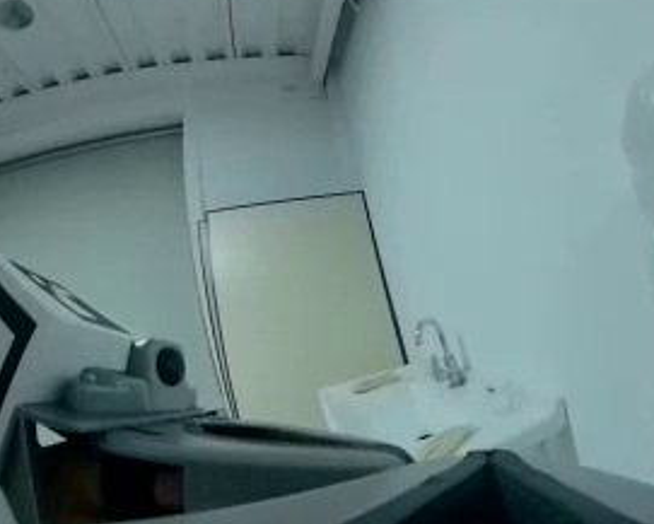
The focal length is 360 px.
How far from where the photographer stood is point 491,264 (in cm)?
92.5

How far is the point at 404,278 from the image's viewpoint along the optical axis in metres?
1.73

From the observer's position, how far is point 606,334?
529 millimetres

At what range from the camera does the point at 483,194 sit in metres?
0.91

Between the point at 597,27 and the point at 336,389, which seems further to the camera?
the point at 336,389

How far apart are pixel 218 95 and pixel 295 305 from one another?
163.6 cm

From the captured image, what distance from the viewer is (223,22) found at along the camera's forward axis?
2.21 meters

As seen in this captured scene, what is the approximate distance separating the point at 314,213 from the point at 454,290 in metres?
1.15

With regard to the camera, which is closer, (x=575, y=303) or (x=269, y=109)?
(x=575, y=303)

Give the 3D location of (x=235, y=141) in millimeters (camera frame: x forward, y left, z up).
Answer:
(2563, 640, 794)

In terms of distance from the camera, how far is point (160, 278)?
102.23 inches

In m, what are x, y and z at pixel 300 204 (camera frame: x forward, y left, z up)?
(2.168, 0.155, 0.325)

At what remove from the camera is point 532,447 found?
679mm

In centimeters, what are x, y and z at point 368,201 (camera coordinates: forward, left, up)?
(214.6, -22.7, 35.1)

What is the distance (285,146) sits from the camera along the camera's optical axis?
8.374 feet

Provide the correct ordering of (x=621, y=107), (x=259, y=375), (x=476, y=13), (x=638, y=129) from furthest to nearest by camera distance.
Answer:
(x=259, y=375)
(x=476, y=13)
(x=621, y=107)
(x=638, y=129)

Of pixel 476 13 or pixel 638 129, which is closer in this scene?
pixel 638 129

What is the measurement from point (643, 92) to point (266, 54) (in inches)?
110.76

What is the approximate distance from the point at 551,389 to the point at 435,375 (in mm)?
468

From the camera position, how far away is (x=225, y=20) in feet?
7.19

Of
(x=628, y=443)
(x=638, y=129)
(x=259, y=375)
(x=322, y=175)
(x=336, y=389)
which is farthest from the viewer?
(x=322, y=175)

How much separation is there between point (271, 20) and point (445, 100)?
173.2 cm

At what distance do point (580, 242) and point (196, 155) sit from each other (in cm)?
247.2
